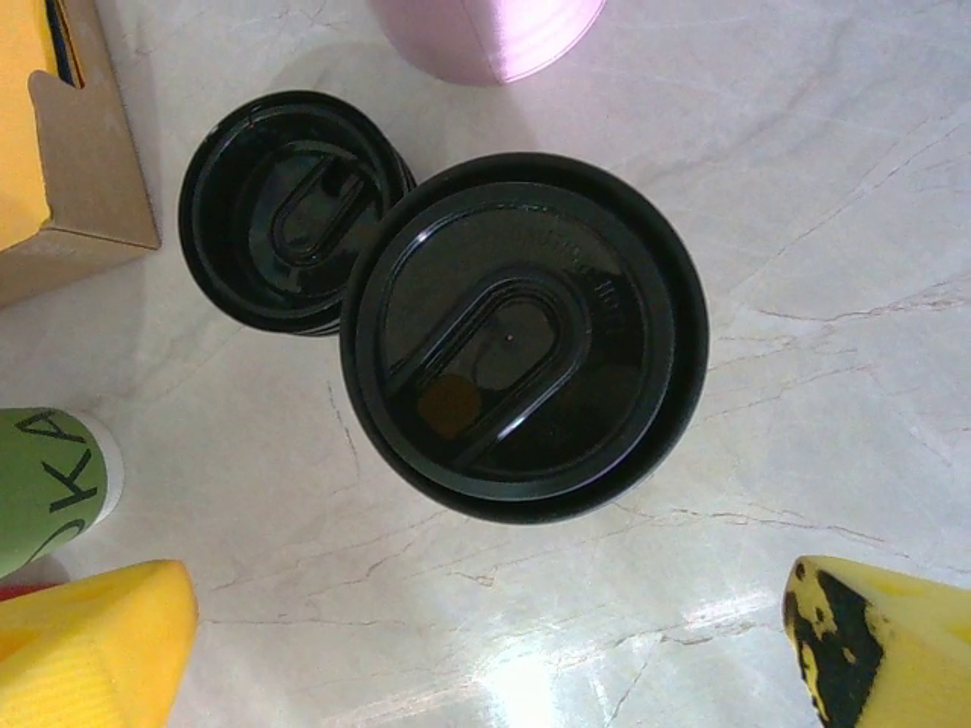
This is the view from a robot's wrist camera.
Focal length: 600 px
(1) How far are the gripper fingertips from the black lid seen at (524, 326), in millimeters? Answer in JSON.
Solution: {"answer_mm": 60}
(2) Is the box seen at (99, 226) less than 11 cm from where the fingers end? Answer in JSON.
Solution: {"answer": false}
